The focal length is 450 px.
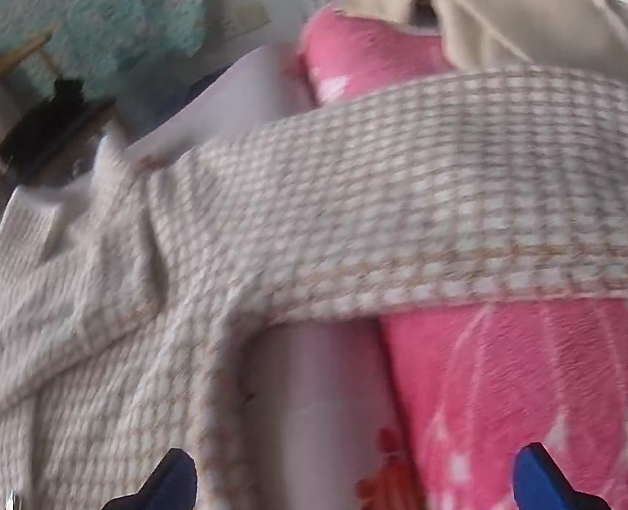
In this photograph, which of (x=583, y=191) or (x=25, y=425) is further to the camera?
(x=25, y=425)

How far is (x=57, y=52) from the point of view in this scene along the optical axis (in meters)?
1.44

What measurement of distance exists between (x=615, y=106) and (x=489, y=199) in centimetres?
10.2

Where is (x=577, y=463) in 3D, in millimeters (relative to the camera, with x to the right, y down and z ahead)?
(83, 63, 112)

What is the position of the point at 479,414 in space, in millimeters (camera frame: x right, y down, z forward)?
(58, 55, 142)

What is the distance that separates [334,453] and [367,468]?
15 millimetres

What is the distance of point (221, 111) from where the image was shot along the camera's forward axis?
43.0 cm

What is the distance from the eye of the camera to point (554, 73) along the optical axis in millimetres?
219

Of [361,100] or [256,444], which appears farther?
[361,100]

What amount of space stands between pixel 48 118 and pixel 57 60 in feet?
1.90

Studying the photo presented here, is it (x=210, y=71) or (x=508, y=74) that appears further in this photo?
(x=210, y=71)

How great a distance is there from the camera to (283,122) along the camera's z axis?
320mm

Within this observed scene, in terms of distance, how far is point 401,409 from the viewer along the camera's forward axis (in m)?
0.17

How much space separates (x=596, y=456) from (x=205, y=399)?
15.1 cm

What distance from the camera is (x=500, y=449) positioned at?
13.0cm

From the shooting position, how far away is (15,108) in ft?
4.67

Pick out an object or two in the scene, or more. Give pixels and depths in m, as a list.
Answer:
- coat (101, 364): 0.255 m
- beige garment (501, 0): 0.278 m

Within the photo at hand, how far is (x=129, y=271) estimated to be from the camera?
0.993 ft
